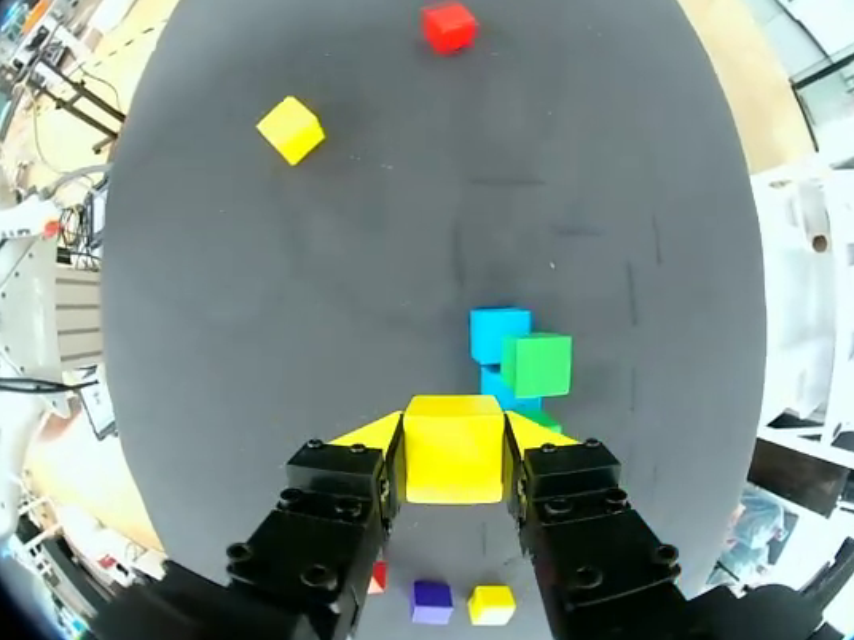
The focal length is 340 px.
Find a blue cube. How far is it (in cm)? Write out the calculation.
Location: (493, 325)
Endpoints: (501, 308), (501, 362)
Size in the image = 362 - 308 = 54 px
True size ≈ 3.0 cm
Distance from the camera = focal length * true size / size in the image = 340 * 3.0 / 54 = 18.9 cm
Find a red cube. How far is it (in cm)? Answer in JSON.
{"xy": [450, 26], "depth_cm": 18.8}
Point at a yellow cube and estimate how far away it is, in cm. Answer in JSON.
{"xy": [290, 126], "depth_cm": 17.0}
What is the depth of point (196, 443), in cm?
18.0
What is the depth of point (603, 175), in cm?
22.8
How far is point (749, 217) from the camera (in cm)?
25.3
